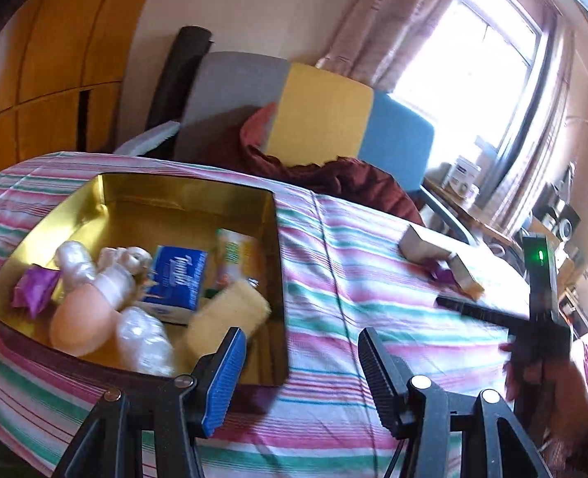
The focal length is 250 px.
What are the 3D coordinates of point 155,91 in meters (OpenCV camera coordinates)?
(-0.627, -0.690, 0.884)

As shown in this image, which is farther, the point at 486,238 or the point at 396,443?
the point at 486,238

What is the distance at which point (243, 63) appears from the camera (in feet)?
2.77

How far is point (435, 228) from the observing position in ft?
5.31

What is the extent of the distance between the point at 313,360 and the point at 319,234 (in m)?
0.22

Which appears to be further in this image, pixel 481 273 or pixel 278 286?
pixel 481 273

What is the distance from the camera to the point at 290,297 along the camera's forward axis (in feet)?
0.84

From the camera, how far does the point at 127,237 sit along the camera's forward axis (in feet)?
0.86

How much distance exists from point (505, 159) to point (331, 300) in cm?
191.1

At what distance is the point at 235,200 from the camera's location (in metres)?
0.34

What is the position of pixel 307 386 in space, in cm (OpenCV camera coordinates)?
(1.0, 11.7, 17.7)

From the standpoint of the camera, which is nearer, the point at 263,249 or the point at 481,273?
the point at 263,249

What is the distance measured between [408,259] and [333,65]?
3.451ft

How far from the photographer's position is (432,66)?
1087mm

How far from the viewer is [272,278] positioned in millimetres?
224

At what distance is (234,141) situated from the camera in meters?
0.76

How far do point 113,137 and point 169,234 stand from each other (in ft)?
4.04
